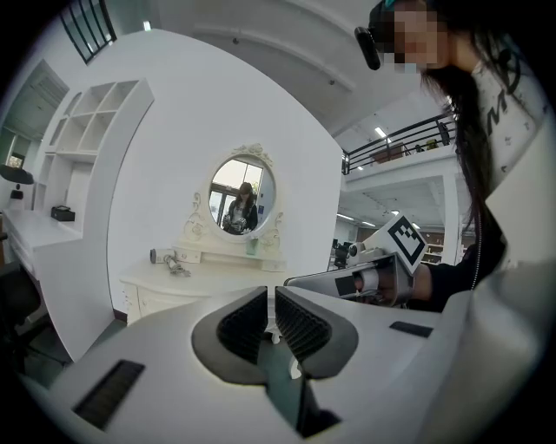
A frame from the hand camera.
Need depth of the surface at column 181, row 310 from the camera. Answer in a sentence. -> Along the camera's viewing axis, the surface at column 181, row 310 is 0.061 meters out.
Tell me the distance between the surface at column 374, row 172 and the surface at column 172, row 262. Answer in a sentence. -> distance from the surface at column 374, row 172 to the surface at column 172, row 262 is roughly 3.677 meters
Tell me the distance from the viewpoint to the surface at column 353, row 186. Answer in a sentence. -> The camera sees the surface at column 353, row 186 at a depth of 3.208 meters.
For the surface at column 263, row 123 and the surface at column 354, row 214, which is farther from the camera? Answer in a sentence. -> Comparing the surface at column 263, row 123 with the surface at column 354, row 214, the object at greater depth is the surface at column 354, row 214.
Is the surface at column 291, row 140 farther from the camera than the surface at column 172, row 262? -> yep
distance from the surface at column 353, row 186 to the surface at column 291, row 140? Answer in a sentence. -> A straight line from the surface at column 353, row 186 to the surface at column 291, row 140 would be 3.031 meters long.
